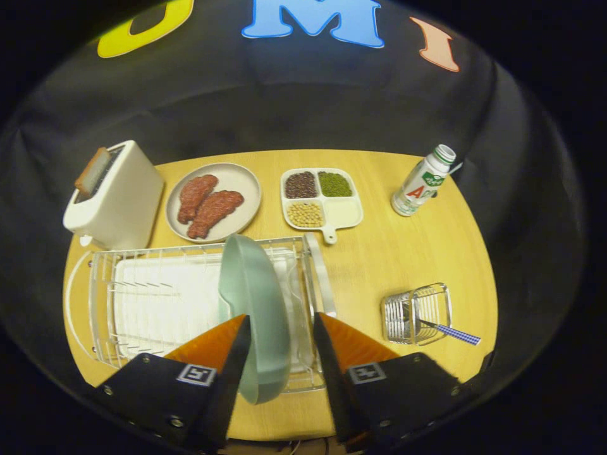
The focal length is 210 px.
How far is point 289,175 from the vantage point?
442mm

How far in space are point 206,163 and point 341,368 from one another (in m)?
0.551

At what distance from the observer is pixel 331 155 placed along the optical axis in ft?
1.692

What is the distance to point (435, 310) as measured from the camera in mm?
317

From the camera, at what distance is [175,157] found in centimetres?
51.3

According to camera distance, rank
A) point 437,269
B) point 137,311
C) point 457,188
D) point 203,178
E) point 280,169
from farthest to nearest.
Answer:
point 457,188
point 280,169
point 203,178
point 437,269
point 137,311

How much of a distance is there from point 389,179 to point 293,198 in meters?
0.265

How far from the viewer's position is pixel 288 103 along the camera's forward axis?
45.5 centimetres

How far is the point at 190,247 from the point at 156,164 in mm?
456

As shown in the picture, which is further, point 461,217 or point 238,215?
point 461,217

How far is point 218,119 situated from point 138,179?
285 mm

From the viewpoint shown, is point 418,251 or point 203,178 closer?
point 418,251

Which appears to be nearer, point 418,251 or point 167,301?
point 167,301

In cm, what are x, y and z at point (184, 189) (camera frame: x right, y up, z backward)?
(-26.1, 10.1, -39.7)

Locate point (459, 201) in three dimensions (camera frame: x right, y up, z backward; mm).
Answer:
(462, 91, -479)

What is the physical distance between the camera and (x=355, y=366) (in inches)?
2.63

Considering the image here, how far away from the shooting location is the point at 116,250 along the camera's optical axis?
25.6 cm

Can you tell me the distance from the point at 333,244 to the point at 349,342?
0.283 meters

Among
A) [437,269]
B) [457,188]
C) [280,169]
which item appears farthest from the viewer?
[457,188]

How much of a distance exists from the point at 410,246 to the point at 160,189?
1.906 ft

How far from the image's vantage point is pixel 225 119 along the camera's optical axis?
45.7 cm

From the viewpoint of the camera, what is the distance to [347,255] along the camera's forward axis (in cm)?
36.7

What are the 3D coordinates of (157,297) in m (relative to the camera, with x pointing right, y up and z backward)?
(-0.254, -0.141, -0.279)
